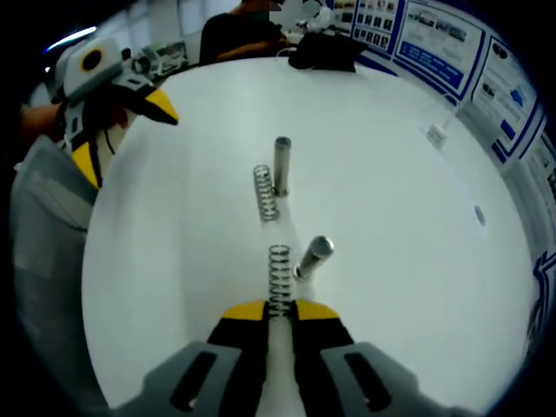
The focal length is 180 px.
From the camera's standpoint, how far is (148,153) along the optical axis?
7.64 inches

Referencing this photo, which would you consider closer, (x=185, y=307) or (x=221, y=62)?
(x=185, y=307)

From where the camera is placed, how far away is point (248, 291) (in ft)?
0.40

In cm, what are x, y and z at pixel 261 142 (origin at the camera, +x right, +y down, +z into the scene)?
(-2.3, -8.4, 20.1)

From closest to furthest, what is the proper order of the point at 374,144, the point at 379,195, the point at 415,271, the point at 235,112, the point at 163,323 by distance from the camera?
the point at 163,323 < the point at 415,271 < the point at 379,195 < the point at 374,144 < the point at 235,112

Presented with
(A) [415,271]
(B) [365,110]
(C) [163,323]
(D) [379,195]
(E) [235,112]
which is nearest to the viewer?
(C) [163,323]

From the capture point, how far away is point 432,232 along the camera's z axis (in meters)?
0.15

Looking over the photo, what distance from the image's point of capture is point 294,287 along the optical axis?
127 millimetres

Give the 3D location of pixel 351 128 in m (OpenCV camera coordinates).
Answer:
(0.102, -0.127, 0.231)

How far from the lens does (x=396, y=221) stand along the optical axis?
15.8cm

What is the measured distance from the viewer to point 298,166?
0.18 metres

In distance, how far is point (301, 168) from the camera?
0.18m

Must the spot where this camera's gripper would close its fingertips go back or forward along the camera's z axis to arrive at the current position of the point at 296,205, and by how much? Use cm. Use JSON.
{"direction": "forward", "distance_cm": 3.6}

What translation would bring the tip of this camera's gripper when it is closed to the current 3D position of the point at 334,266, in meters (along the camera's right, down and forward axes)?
(0.038, -0.022, 0.010)

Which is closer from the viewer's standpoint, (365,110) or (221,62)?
(365,110)

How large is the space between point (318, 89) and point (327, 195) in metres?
0.27

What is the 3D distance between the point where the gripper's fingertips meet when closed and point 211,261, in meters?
0.06

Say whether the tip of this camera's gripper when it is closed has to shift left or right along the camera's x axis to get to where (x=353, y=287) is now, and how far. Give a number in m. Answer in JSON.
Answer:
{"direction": "right", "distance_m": 0.052}

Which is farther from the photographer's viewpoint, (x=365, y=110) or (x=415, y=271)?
(x=365, y=110)

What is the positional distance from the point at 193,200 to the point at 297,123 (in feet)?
0.54

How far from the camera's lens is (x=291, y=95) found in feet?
0.91

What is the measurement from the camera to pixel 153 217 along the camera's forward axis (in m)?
0.15

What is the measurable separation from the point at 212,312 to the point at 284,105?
0.29 m

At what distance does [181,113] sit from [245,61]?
37.4 centimetres

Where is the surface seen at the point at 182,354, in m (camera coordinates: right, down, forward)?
(-0.037, 0.052, 0.045)

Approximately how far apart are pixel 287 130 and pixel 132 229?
21.5 centimetres

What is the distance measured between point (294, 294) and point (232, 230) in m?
0.07
